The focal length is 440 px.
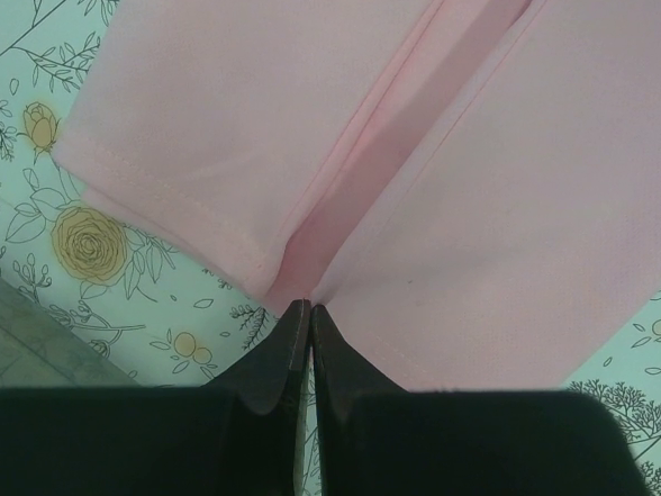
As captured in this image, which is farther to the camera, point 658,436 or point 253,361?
point 658,436

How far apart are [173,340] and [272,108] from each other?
0.117 m

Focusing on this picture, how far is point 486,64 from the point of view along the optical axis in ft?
0.545

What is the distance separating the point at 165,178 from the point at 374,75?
0.093m

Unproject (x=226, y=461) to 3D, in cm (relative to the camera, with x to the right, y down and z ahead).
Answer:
(-0.8, 1.6, 3.2)

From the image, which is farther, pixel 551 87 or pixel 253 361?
pixel 551 87

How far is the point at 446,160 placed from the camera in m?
0.173

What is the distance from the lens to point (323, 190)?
177 mm

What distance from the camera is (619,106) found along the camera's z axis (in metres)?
0.165

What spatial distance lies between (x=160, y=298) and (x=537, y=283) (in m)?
0.166

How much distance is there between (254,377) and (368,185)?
11.3cm

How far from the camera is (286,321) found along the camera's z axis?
12.0 cm

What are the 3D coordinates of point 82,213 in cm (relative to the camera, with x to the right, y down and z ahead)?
(-11.5, -1.6, 19.9)

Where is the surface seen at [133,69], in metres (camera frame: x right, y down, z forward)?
(-0.079, -0.071, 0.173)

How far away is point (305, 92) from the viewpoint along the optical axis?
6.76 inches

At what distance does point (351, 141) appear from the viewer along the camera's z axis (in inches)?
6.80

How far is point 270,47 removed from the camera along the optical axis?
0.170m

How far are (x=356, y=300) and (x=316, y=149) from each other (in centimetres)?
6.5

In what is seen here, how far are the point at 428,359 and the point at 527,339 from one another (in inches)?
1.62

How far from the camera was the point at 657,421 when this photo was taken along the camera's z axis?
19.0cm

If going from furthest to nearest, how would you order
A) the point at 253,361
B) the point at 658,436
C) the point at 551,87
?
1. the point at 658,436
2. the point at 551,87
3. the point at 253,361

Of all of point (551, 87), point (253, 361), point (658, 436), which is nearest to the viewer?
point (253, 361)

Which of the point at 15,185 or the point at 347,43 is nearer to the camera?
the point at 347,43
